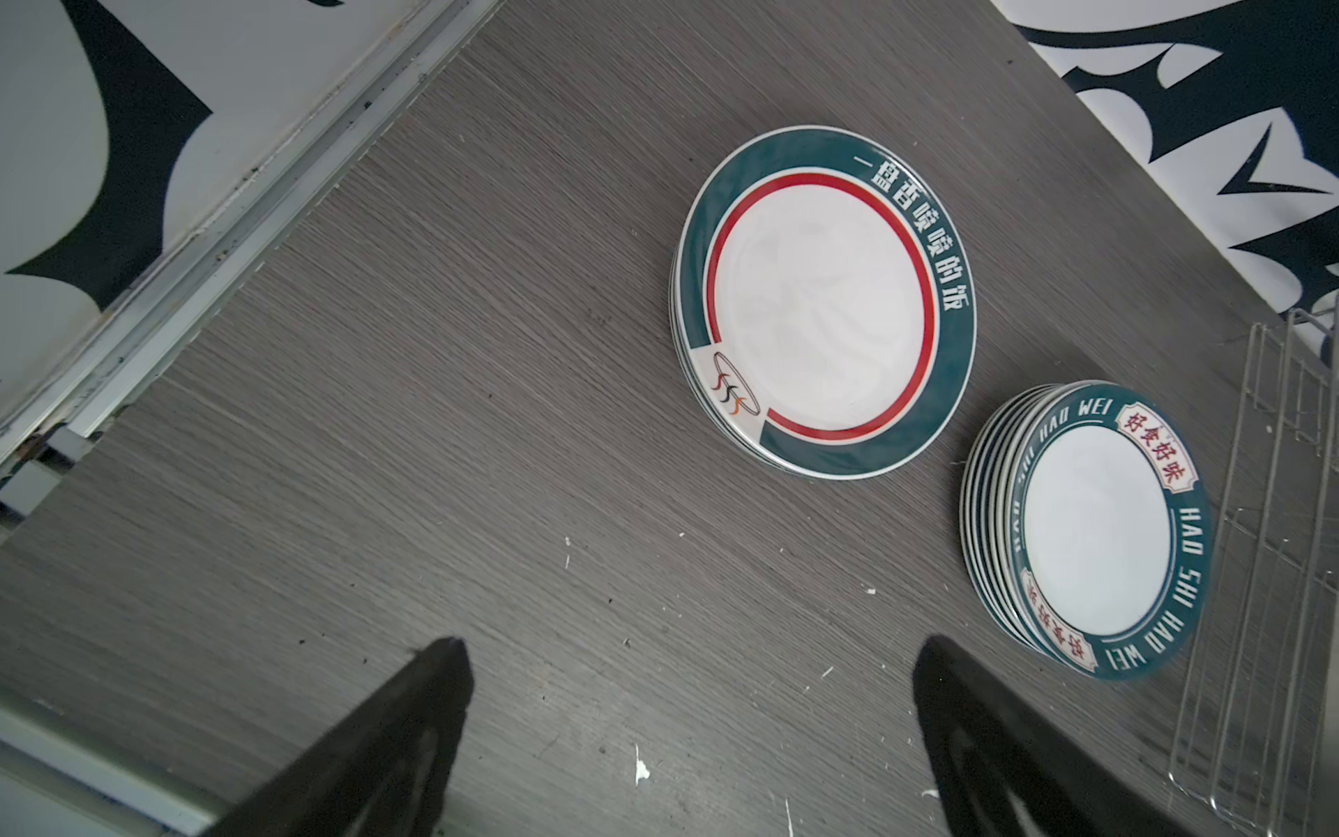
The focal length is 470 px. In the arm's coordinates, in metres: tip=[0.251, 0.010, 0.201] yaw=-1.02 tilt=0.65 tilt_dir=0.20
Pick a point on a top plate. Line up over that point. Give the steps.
Top plate: at (825, 300)
Where the gripper would land: (599, 537)
Offset right in the image ≈ 0.137 m
Offset up in the image ≈ 0.137 m
Image right, in the arm's axes = (cos(yaw), sin(yaw)) = (cos(-1.02), sin(-1.02)) = (0.523, -0.852)
Image up, in the arm's axes = (-sin(yaw), cos(yaw)) = (0.852, 0.523)
Move = offset right × image right + offset up × image up = 0.137 × (0.523, -0.852) + 0.137 × (0.852, 0.523) = (0.188, -0.045) m
Target = tip + move = (0.251, 0.010) + (0.188, -0.045) = (0.439, -0.035) m
Distance to move = √(0.188² + (-0.045)²) = 0.193 m
Lined up before moving (within 0.02 m)? 0.193 ≥ 0.02, so no
